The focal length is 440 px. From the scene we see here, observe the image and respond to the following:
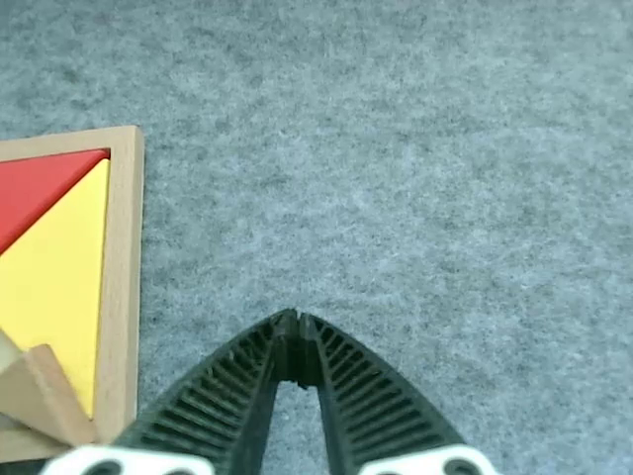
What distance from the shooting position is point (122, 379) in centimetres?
14.5

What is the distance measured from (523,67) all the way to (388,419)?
165 millimetres

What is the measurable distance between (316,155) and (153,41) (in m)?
0.098

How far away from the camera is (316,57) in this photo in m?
0.197

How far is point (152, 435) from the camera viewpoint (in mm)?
82

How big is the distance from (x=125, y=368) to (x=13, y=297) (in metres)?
0.049

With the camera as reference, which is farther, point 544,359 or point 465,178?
point 465,178

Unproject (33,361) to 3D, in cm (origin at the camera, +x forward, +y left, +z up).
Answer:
(14.5, 9.6, -4.0)

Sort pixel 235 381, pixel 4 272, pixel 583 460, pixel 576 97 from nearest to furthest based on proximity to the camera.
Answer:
1. pixel 235 381
2. pixel 583 460
3. pixel 4 272
4. pixel 576 97

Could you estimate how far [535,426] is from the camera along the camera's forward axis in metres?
0.140

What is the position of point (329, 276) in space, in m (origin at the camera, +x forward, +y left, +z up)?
(0.160, -0.001, -0.014)

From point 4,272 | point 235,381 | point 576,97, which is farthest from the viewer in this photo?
point 576,97

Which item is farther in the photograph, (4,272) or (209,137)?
(209,137)

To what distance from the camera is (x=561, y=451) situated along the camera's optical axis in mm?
137

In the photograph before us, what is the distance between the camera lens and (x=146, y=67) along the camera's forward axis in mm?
200

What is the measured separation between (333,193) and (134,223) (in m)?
0.075

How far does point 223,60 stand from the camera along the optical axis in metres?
0.199

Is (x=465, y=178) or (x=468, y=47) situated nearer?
(x=465, y=178)

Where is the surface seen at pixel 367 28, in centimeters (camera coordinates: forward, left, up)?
(20.2, -1.8, 9.4)

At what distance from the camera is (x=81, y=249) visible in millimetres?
160

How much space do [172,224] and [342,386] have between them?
0.104 meters

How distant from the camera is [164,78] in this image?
0.197 meters

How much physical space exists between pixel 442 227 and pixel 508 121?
0.055 m
